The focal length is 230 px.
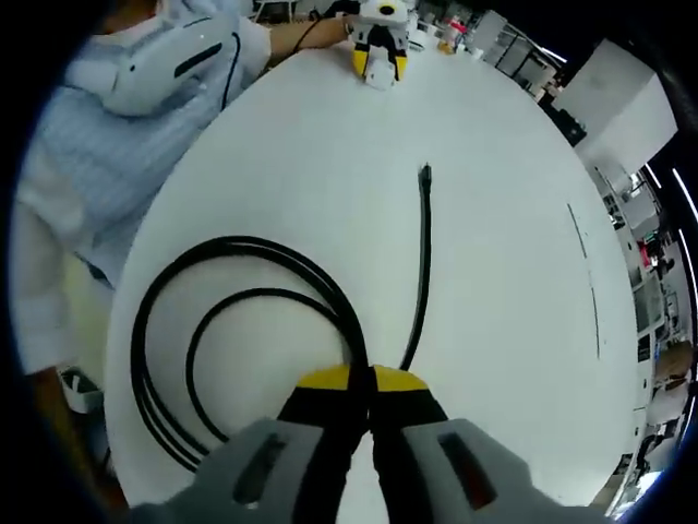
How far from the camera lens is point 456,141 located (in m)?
0.25

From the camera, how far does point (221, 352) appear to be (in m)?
0.11

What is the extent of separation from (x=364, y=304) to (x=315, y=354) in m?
0.04

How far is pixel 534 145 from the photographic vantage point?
387 mm

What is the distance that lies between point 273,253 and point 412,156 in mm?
166

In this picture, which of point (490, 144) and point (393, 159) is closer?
point (393, 159)

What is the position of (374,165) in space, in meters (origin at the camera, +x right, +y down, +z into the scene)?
(0.012, -0.090, 0.192)

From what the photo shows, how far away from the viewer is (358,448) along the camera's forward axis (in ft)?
0.35

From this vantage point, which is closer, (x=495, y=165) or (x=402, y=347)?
(x=402, y=347)

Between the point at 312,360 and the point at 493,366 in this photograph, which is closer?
the point at 312,360

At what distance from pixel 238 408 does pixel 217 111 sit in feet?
1.01

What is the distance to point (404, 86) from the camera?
28.9cm

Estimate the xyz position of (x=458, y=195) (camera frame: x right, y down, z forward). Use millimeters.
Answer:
(95, -70, 206)

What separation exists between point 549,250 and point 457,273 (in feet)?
0.59

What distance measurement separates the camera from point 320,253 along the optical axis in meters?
0.15

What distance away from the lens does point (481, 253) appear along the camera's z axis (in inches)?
7.31

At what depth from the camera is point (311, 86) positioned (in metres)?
0.23
